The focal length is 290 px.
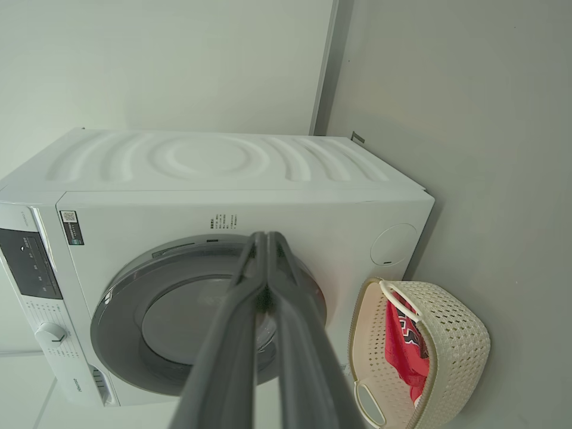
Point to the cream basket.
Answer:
(456, 345)

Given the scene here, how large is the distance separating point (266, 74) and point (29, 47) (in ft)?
1.885

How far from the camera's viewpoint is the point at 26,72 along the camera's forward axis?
66.9 cm

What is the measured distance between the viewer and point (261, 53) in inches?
30.40

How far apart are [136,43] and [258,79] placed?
0.306 m

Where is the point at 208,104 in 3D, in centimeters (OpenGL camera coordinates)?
(-21.3, 30.1, -80.4)

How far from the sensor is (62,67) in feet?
2.244

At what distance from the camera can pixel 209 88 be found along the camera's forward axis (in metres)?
0.781

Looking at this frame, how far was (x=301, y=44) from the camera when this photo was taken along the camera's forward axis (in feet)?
2.595

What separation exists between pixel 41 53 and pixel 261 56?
53.4 cm

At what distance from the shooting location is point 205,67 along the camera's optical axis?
754 millimetres

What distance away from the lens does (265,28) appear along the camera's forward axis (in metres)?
0.755

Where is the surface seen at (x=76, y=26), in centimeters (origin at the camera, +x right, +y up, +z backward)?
(-48.8, 44.1, -65.6)

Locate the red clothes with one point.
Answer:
(406, 352)

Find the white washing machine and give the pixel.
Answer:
(209,167)

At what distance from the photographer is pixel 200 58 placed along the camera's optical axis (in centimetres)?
74.2
